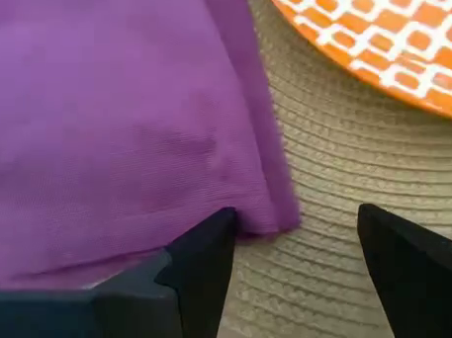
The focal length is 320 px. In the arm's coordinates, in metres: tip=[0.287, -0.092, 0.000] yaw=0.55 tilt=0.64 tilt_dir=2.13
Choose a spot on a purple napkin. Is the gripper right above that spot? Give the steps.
Purple napkin: pixel (115, 135)
Going straight down, the gripper lands at: (298, 221)
Gap right in the picture: about -0.068 m
Gap up in the picture: about 0.031 m
Picture right, in the arm's axes = (cos(yaw), sin(yaw)) = (cos(0.55), sin(0.55)) = (0.853, 0.523)
Picture up, in the arm's axes = (-sin(yaw), cos(yaw)) = (-0.523, 0.853)
Move = gap right * picture right + gap up * picture up = -0.068 * (0.853, 0.523) + 0.031 * (-0.523, 0.853) = (-0.074, -0.009) m
New position = tip + move = (0.287, -0.092) + (-0.074, -0.009) = (0.213, -0.101) m
Distance to move = sqrt((-0.074)^2 + (-0.009)^2) = 0.075 m
Lined up (within 0.02 m)? 0.075 >= 0.02, so no
